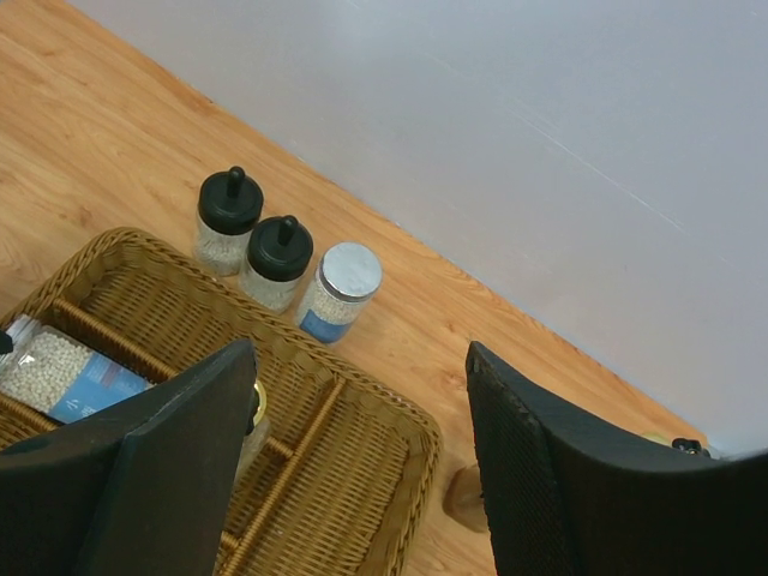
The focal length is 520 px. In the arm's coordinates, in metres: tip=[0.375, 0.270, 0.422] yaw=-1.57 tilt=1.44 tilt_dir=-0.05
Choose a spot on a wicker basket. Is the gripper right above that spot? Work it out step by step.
Wicker basket: pixel (329, 497)
Going straight down, the gripper lands at: (226, 526)
Offset right in the picture ≈ 0.093 m
Offset up in the picture ≈ 0.030 m
Picture right, in the arm's axes = (cos(yaw), sin(yaw)) = (cos(-1.57), sin(-1.57)) = (0.001, -1.000)
Picture up, in the arm's axes = (-sin(yaw), cos(yaw)) = (1.000, 0.001)
Move = offset right · picture right + offset up · picture up = 0.093 · (0.001, -1.000) + 0.030 · (1.000, 0.001) = (0.030, -0.093) m
Target = tip + move = (0.375, 0.270) + (0.030, -0.093) = (0.405, 0.177) m
Length of the move = √(0.030² + (-0.093)²) = 0.098 m
Lined up (within 0.02 m)? 0.098 ≥ 0.02, so no
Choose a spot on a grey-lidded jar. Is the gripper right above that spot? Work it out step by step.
Grey-lidded jar: pixel (229, 204)
Going straight down, the gripper lands at: (226, 526)
Offset right in the picture ≈ -0.049 m
Offset up in the picture ≈ 0.268 m
Picture right, in the arm's axes = (cos(yaw), sin(yaw)) = (cos(-1.57), sin(-1.57)) = (0.001, -1.000)
Picture up, in the arm's axes = (-sin(yaw), cos(yaw)) = (1.000, 0.001)
Move = offset right · picture right + offset up · picture up = -0.049 · (0.001, -1.000) + 0.268 · (1.000, 0.001) = (0.268, 0.049) m
Target = tip + move = (0.375, 0.270) + (0.268, 0.049) = (0.643, 0.319) m
Length of the move = √(0.268² + 0.049²) = 0.272 m
Lined up (within 0.02 m)? 0.272 ≥ 0.02, so no
